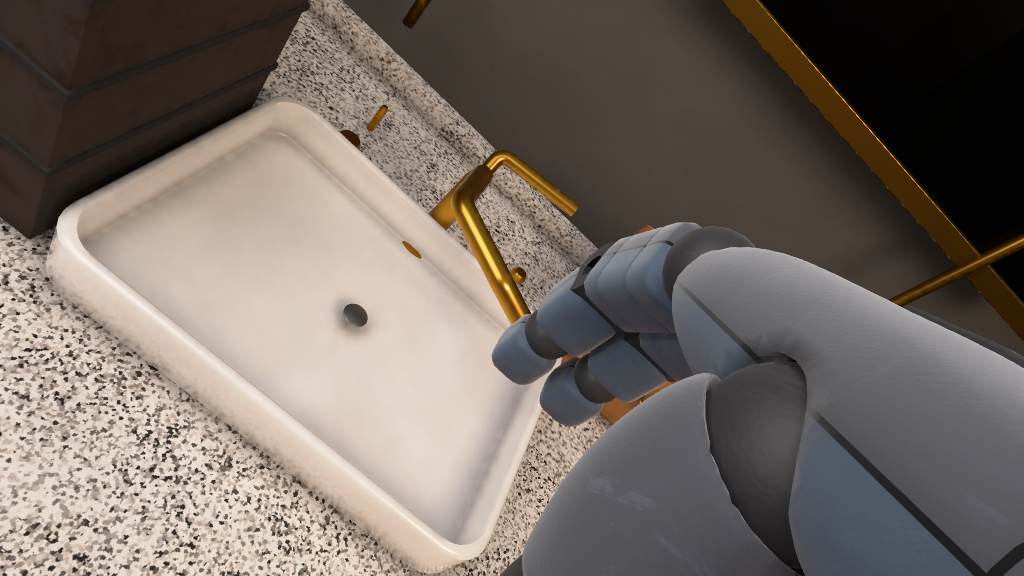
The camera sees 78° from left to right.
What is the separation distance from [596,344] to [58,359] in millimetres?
773

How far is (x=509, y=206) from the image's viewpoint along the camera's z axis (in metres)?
1.436

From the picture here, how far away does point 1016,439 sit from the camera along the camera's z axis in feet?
0.162

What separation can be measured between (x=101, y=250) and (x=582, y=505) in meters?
0.891

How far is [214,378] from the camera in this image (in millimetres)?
742

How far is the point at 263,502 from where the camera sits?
77.6cm

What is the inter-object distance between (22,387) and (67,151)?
25.9 cm

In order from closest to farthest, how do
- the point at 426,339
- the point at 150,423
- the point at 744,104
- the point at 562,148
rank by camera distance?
the point at 150,423, the point at 426,339, the point at 744,104, the point at 562,148

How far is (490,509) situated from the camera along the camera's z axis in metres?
0.876

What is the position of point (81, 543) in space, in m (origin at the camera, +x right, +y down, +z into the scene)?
(-0.440, 0.261, 0.645)

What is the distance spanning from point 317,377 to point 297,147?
43.2 centimetres

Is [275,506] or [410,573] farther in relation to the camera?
[410,573]

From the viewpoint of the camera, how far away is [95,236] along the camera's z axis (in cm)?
79.7

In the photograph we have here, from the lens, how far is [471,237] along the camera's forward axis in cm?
90.6

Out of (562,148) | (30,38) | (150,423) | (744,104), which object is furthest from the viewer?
(562,148)

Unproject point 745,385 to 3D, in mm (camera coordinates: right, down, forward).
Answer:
(26, 11, 71)

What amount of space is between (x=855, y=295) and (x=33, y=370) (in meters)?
0.845

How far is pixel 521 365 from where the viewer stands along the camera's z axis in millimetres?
175

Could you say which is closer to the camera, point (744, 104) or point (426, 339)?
point (426, 339)

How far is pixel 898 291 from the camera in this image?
67.93 inches

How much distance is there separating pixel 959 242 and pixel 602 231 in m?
0.890

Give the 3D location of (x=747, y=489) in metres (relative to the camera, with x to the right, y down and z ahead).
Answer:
(0.025, 0.021, 0.066)
